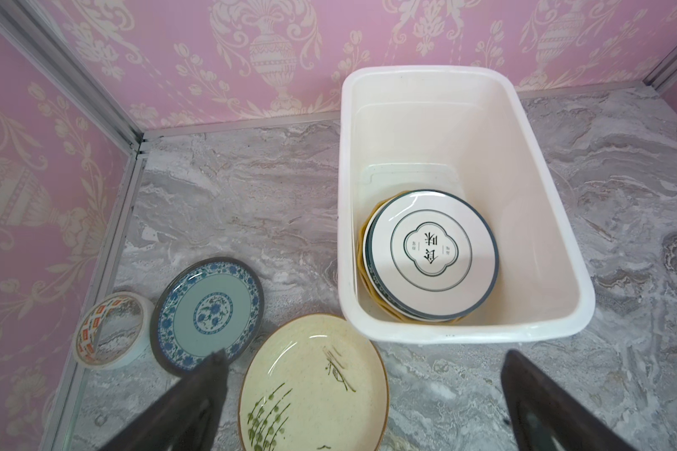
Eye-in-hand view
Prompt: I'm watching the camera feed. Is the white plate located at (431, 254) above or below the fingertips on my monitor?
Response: above

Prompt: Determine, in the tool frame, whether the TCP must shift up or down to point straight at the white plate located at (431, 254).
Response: down

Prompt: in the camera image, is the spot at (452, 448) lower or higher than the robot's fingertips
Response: lower

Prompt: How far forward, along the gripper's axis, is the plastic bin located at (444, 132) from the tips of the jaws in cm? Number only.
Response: 42.0

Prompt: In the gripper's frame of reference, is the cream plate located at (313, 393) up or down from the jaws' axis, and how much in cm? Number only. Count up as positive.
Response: -27.6

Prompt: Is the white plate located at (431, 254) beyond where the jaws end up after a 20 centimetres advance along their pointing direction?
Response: yep

